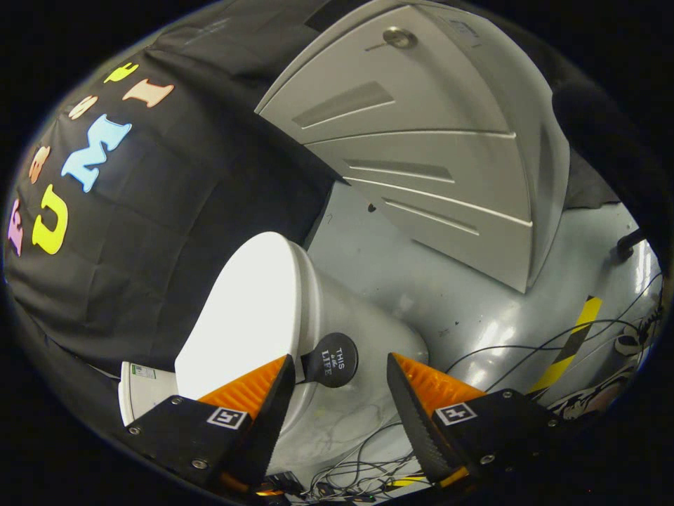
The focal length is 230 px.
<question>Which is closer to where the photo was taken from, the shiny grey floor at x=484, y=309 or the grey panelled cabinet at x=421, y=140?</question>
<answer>The grey panelled cabinet</answer>
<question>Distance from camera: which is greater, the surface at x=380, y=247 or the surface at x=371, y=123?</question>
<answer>The surface at x=380, y=247</answer>
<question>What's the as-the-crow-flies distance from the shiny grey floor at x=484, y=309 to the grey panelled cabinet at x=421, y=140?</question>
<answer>16.7 inches</answer>
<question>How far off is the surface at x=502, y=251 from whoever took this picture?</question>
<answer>10.8 inches</answer>
